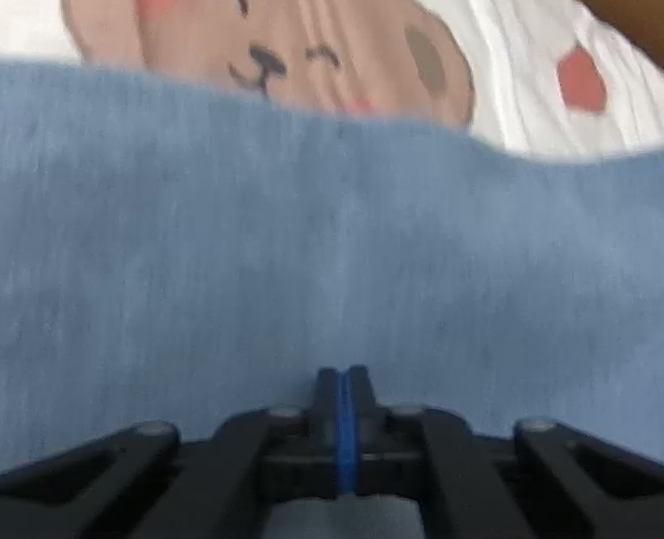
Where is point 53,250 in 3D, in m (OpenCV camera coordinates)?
(-0.065, -0.004, 0.129)

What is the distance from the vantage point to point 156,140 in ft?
0.478

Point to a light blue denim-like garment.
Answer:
[192,237]

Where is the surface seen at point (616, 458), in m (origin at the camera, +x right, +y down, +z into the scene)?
(0.044, 0.030, 0.083)

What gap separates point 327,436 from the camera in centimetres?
10.1

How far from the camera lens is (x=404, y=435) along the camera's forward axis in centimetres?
10.0

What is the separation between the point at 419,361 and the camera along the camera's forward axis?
0.155 metres

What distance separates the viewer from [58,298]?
12.7 cm

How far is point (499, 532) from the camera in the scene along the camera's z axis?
2.60 inches

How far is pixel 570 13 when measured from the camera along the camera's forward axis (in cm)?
34.1

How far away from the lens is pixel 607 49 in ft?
1.132
